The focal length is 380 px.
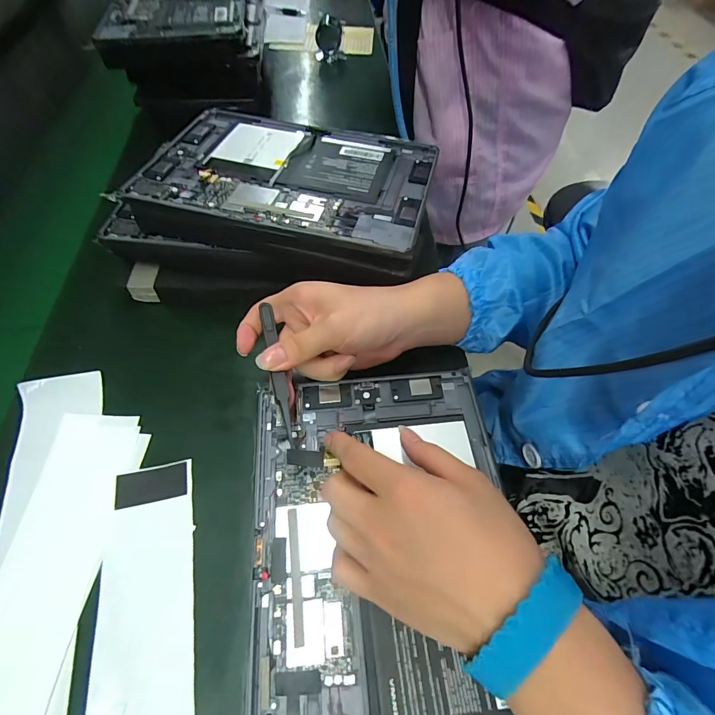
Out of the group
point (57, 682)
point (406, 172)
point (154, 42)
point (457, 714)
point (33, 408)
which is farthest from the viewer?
point (154, 42)

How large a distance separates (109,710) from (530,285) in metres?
0.407

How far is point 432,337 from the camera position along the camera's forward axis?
0.311 metres

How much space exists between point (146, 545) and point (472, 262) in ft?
1.057

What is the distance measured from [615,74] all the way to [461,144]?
0.739 feet

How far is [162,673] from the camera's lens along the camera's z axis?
22.6 cm

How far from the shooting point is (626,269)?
0.201m

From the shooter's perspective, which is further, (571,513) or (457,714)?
(571,513)

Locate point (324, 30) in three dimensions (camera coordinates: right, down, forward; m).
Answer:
(-0.058, -0.568, 0.655)

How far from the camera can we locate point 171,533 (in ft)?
0.867

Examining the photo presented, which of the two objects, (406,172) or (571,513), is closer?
(571,513)

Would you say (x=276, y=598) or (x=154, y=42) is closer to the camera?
(x=276, y=598)

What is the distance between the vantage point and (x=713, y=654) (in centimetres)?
15.1

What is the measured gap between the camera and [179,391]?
32.3 cm

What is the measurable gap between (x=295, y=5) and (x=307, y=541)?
107.2 cm

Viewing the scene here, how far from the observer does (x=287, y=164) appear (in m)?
0.360

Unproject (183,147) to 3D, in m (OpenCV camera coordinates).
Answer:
(-0.172, -0.208, 0.373)

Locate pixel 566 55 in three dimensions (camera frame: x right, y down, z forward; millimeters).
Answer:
(245, -354, 442)

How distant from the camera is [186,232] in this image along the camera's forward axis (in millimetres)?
332

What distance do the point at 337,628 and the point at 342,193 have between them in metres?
0.325

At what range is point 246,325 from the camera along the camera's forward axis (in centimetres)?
28.7

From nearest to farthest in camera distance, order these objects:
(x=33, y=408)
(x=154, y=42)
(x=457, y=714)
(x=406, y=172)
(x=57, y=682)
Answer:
1. (x=457, y=714)
2. (x=57, y=682)
3. (x=33, y=408)
4. (x=406, y=172)
5. (x=154, y=42)

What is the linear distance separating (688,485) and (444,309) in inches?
7.04
